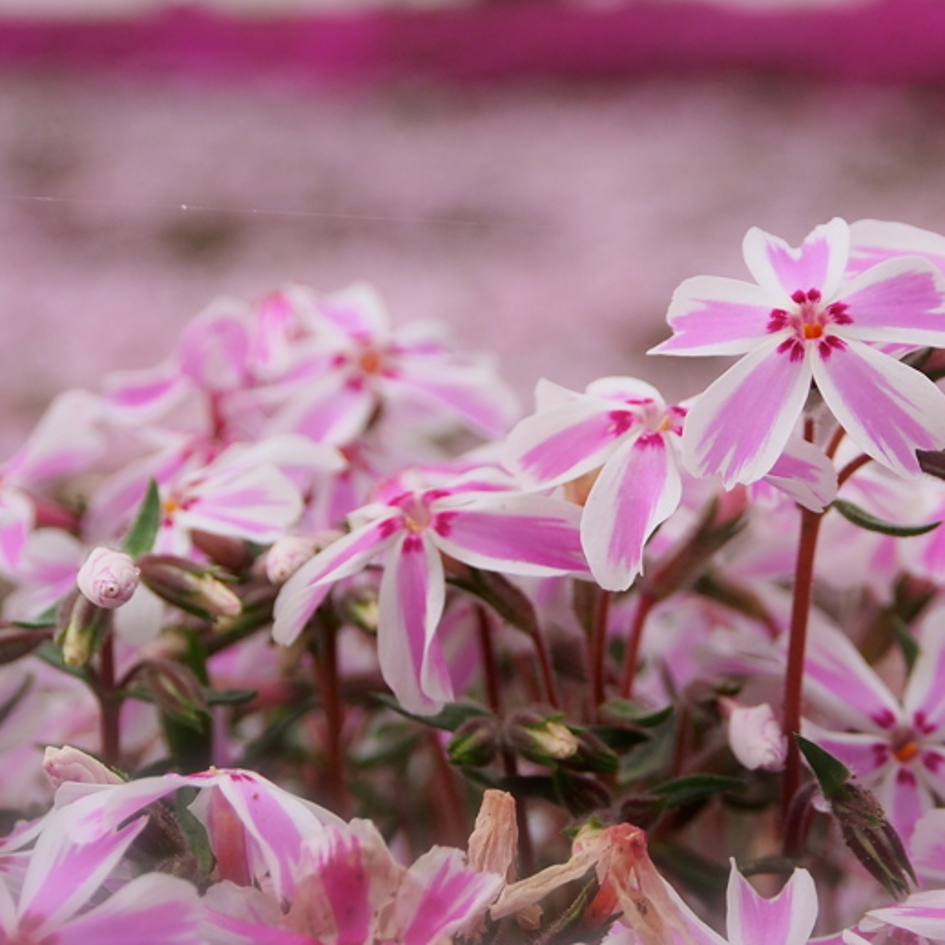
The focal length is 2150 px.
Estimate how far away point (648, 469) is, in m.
0.12
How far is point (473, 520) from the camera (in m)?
0.12
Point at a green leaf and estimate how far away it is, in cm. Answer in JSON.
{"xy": [436, 719], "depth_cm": 12.6}
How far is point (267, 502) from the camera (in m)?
0.13
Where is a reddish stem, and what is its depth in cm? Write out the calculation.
Position in the image: (798, 659)
Endpoints: (787, 834), (809, 513)
Size in pixels = √((809 - 787)² + (834 - 513)²) = 322 px
True size ≈ 1.9 cm
Distance = focal length × true size / size in pixels = 2150 × 1.9 / 322 = 12.7 cm
